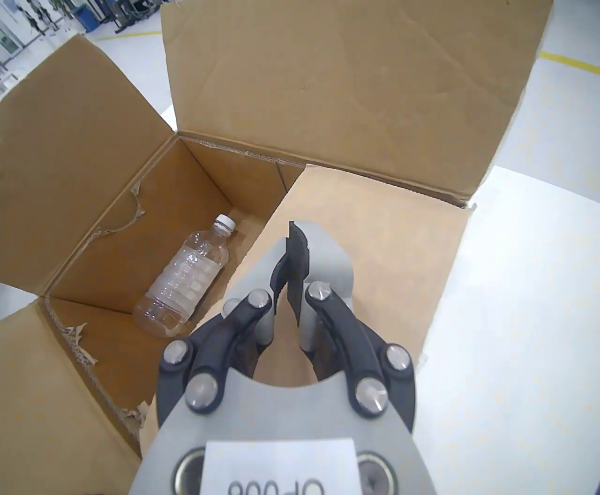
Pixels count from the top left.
Calculate the distance from the spot at pixel (338, 335) to the spot at pixel (450, 228).
[A] 11 centimetres
[B] 7 centimetres
Answer: [A]
Calculate the distance from the spot at pixel (494, 214) to the spot at pixel (197, 83).
[A] 39 centimetres
[B] 22 centimetres
[C] 118 centimetres
[D] 67 centimetres
Answer: [A]
Calculate the distance from the spot at pixel (273, 259) to the spot at pixel (228, 366).
[A] 25 centimetres
[B] 5 centimetres
[C] 2 centimetres
[D] 11 centimetres
Answer: [B]
